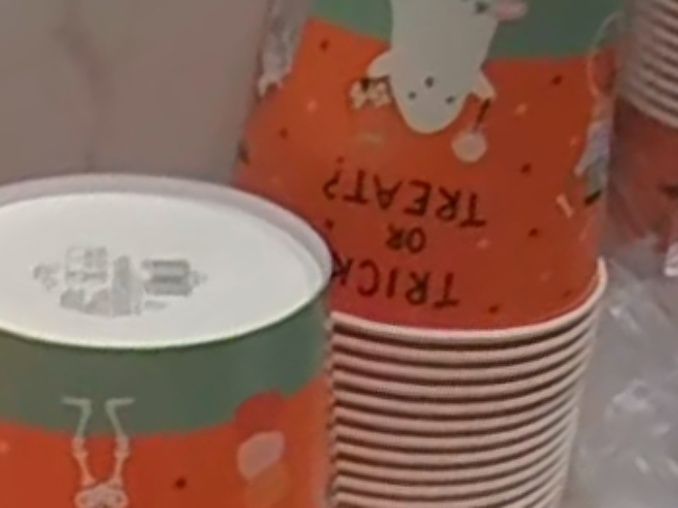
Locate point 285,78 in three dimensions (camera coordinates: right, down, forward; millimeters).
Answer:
(-20, -65, 513)

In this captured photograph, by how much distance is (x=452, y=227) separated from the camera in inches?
19.70

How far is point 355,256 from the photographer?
1.663 ft

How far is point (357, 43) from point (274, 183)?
66 millimetres

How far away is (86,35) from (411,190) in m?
0.177

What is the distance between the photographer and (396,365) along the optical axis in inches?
20.36

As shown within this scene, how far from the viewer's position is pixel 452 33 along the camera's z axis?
477 millimetres

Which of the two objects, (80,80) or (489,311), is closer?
(489,311)

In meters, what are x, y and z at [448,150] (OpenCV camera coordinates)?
(0.039, -0.037, 0.490)

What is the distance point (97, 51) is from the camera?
1.952 feet

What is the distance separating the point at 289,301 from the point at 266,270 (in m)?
0.022

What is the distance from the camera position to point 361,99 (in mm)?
491

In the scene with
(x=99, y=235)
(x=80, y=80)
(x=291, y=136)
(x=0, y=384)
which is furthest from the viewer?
(x=80, y=80)

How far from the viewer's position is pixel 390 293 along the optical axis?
50.9 centimetres

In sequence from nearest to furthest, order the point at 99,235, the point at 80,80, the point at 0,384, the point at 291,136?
1. the point at 0,384
2. the point at 99,235
3. the point at 291,136
4. the point at 80,80

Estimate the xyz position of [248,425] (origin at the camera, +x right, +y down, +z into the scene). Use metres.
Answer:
(-0.027, 0.051, 0.402)

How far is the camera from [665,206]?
2.363ft

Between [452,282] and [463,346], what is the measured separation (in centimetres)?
2.8

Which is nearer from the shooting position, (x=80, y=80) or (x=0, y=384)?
(x=0, y=384)

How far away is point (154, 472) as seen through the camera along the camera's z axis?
1.291 feet

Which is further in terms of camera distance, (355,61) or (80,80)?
(80,80)

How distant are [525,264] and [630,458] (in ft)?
0.396

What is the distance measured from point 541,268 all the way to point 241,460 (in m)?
0.166
